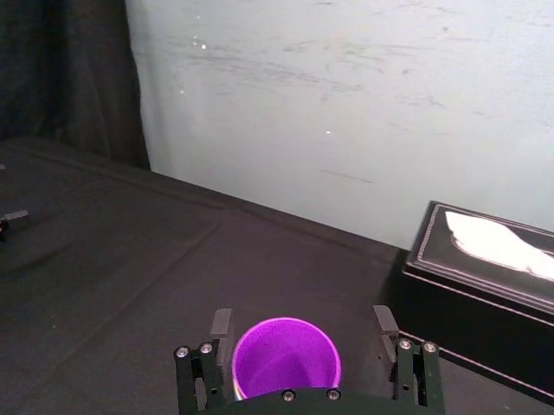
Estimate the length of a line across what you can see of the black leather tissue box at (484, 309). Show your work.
Physical span ≈ 14.7 cm
Edges: (470, 366), (507, 220)
Apparent span = √((507 − 470)² + (366 − 220)²) = 151 px
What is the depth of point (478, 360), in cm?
30.3
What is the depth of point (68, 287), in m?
0.386
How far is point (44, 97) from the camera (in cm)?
74.8
